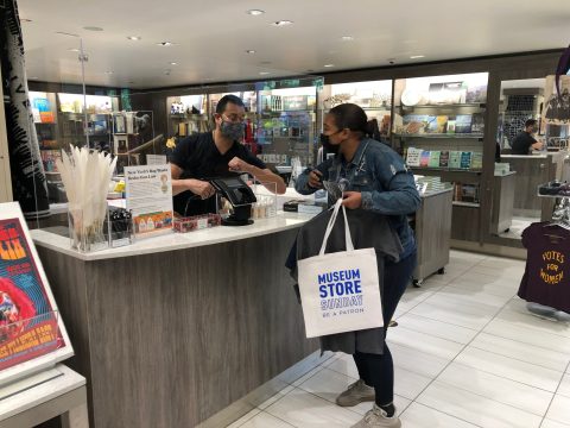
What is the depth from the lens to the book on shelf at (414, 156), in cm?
645.5
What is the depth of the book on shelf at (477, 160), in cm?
586.7
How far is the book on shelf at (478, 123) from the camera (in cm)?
579.7
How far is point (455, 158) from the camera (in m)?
6.070
